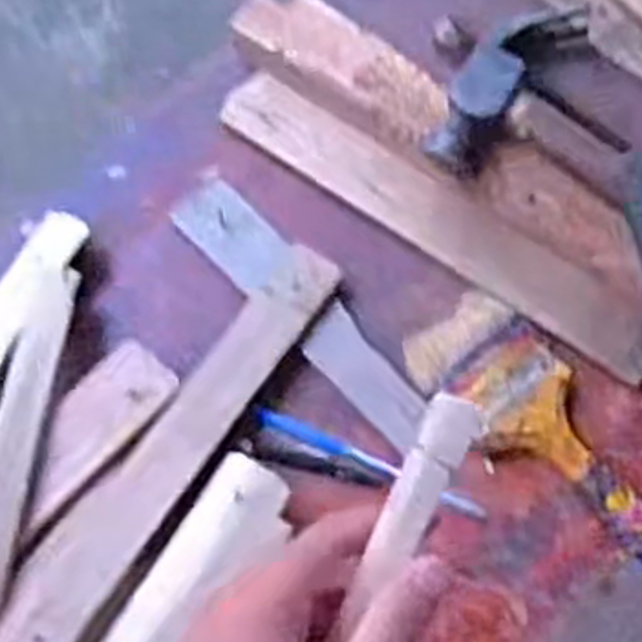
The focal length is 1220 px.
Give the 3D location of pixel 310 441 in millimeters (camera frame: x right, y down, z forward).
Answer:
(-5, 67, 683)

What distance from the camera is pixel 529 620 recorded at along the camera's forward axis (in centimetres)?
65.3

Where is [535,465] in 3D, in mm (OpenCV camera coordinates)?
(120, 81, 675)

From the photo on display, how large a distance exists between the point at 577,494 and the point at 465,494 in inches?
2.44

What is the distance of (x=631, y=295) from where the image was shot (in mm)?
695

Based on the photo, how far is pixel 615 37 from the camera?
2.494 feet

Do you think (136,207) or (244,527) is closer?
(244,527)

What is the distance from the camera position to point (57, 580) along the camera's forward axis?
658 millimetres

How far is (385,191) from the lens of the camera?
0.742 meters

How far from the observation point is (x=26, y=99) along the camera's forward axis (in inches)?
73.37

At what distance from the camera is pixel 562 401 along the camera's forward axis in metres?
0.685

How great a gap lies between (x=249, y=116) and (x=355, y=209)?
8.8 cm

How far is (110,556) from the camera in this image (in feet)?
2.163

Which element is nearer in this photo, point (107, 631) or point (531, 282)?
point (107, 631)

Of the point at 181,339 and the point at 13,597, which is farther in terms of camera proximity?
the point at 181,339

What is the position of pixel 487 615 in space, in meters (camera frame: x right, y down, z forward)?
(0.090, 0.160, 0.655)

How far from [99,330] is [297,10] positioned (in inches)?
8.91

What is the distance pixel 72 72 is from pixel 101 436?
4.226 feet

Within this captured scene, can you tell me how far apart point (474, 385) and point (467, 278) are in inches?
2.94

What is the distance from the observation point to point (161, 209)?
75.7 cm

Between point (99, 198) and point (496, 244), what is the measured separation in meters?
0.243
